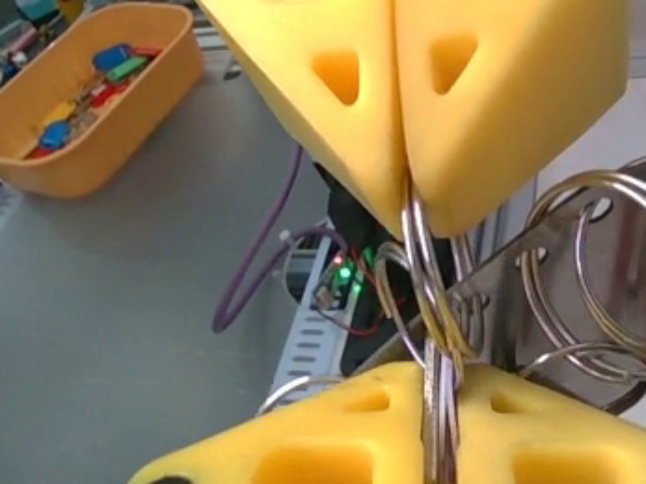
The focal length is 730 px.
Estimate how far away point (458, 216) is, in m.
0.077
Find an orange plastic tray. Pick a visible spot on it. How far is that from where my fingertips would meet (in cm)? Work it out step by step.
Where the fingertips would meet: at (444, 399), depth ~ 9.4 cm
Orange plastic tray: at (0, 133), depth ~ 73.8 cm
Forward = object depth - fingertip depth = 73.8 - 9.4 = 64.4 cm
Right of the fingertips ~ -44.2 cm
Down from the fingertips ~ -3.8 cm
Distance = sqrt(forward**2 + right**2 + down**2) = sqrt(64.4**2 + (-44.2)**2 + (-3.8)**2) = 78.2 cm
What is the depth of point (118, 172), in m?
0.716
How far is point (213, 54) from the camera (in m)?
0.836
